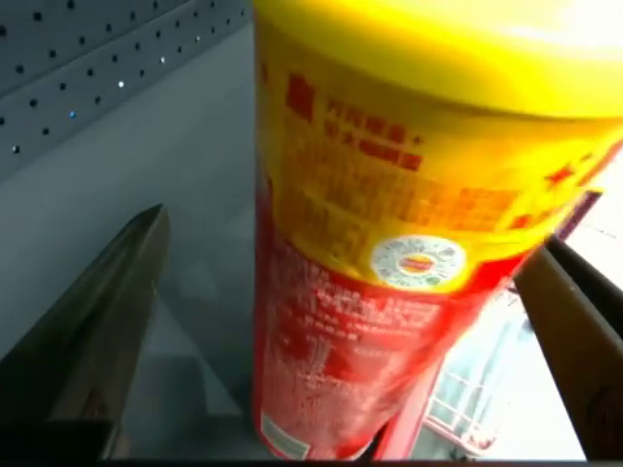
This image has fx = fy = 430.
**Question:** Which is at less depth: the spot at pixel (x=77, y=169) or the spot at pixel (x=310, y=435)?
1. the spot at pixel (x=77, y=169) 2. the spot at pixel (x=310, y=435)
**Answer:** 2.

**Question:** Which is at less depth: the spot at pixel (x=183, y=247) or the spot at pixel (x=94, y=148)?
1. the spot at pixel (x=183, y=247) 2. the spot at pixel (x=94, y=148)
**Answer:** 1.

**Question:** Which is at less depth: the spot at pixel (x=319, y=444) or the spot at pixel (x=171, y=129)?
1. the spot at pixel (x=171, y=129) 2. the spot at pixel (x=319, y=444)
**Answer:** 2.

